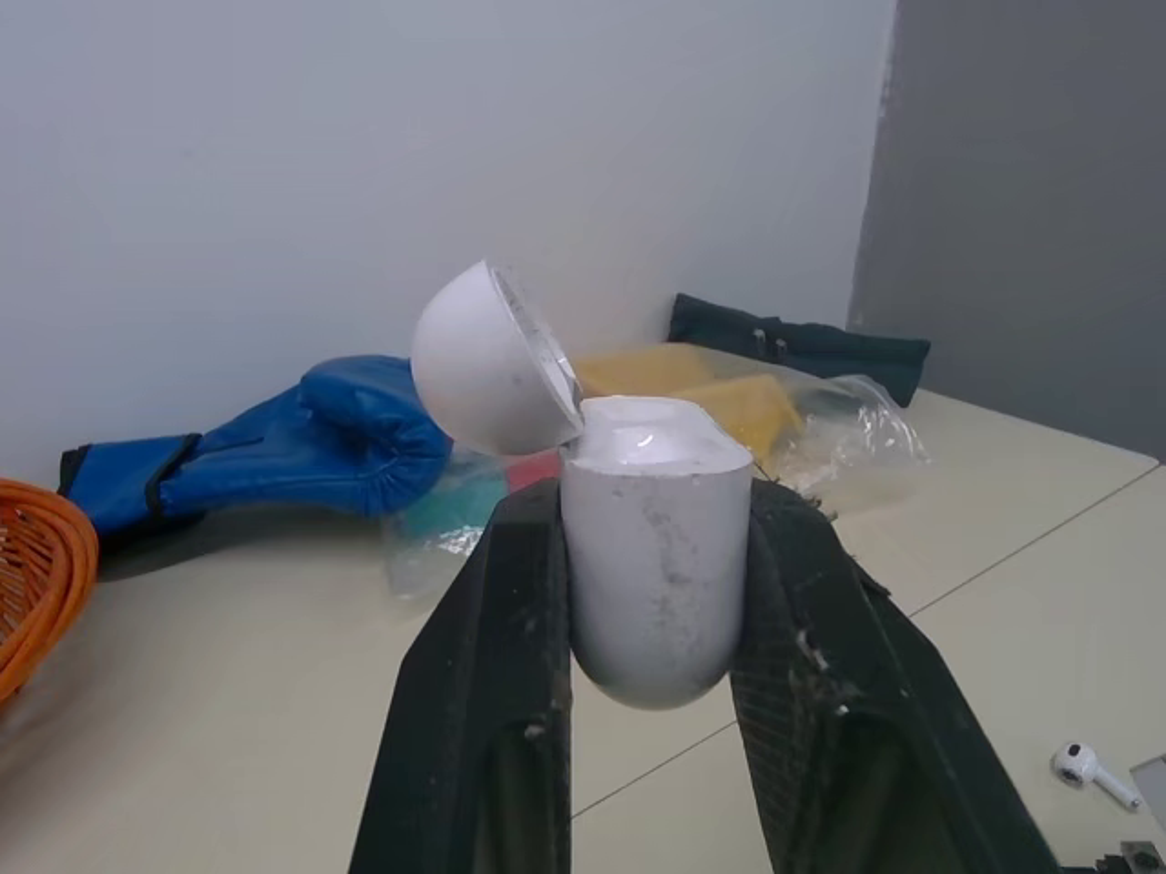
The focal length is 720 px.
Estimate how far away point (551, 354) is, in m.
0.081
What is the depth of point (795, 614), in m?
0.065
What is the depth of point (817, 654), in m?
0.061
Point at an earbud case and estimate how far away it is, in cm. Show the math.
Position in the image: (654, 563)
Endpoints: (485, 263), (728, 663)
Size in the image = √((728 - 485)² + (663 - 263)²) = 468 px
Actual size ≈ 5.0 cm
Distance = focal length · actual size / size in the image = 720 · 5.0 / 468 = 7.7 cm
